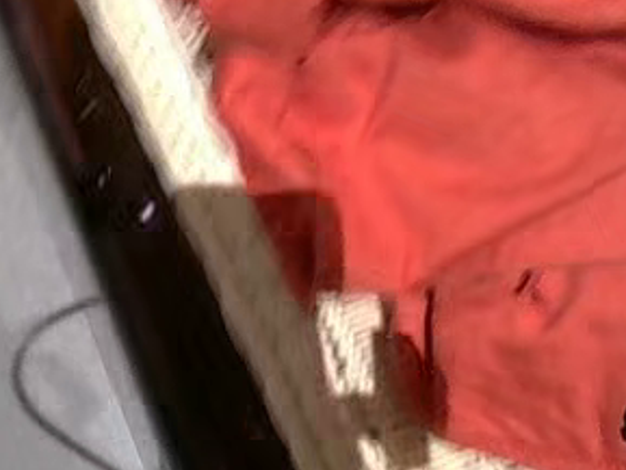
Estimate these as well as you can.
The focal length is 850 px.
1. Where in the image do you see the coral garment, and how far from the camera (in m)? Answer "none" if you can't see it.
<484, 141>, 0.24 meters
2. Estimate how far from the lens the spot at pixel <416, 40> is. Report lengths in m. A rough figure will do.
0.25 meters
